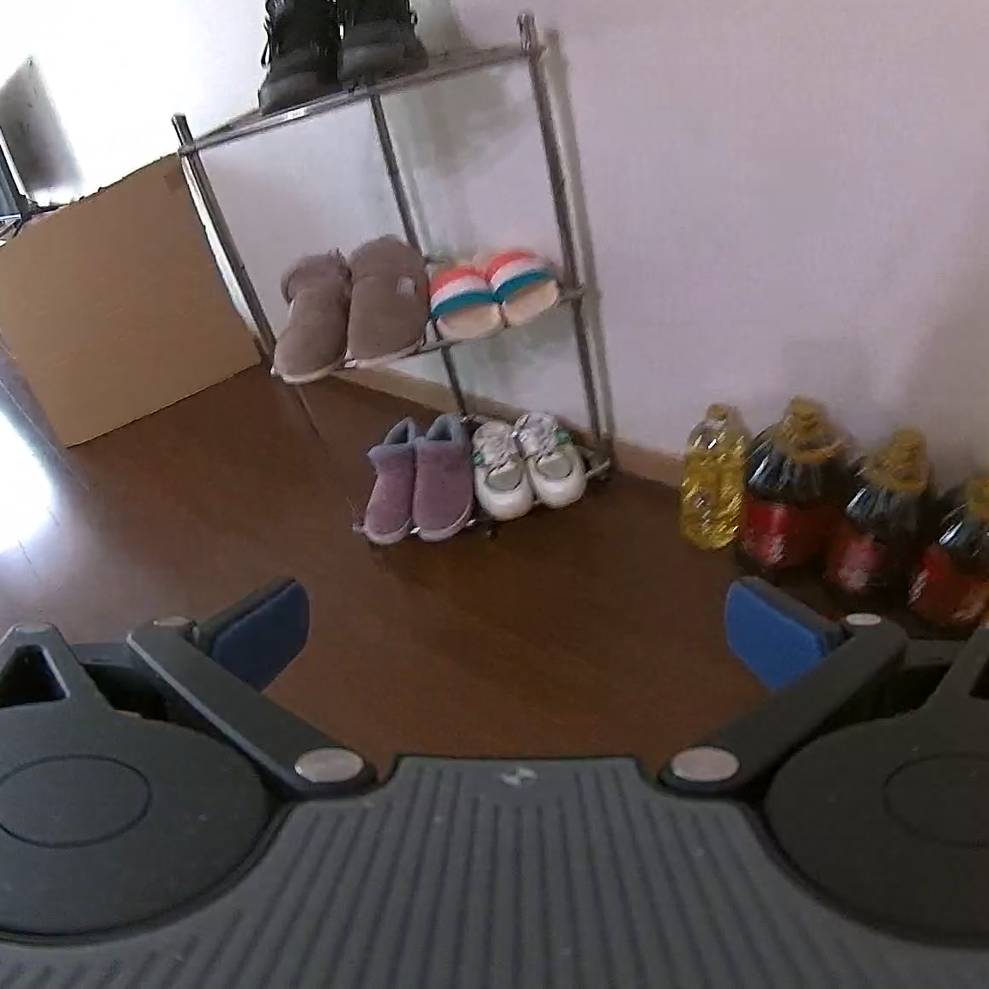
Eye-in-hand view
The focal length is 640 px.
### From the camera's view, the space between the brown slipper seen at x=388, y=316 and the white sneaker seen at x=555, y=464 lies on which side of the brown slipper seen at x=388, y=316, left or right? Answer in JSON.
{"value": "right"}

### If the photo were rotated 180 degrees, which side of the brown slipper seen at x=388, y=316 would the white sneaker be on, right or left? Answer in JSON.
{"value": "left"}

